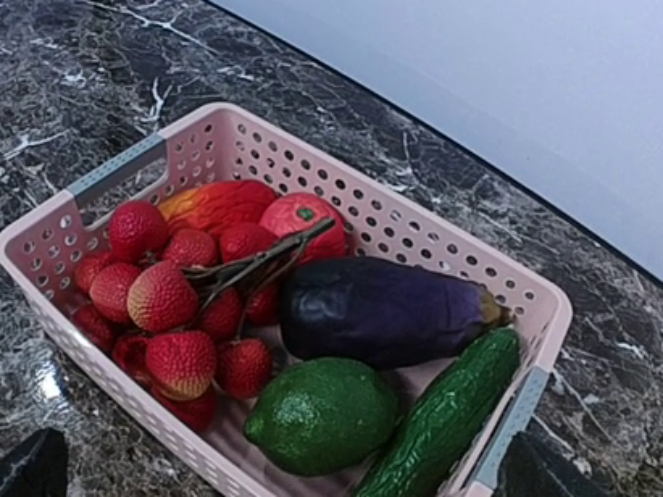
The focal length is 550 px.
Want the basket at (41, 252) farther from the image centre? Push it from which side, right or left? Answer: right
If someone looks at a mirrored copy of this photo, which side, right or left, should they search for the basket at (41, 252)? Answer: right
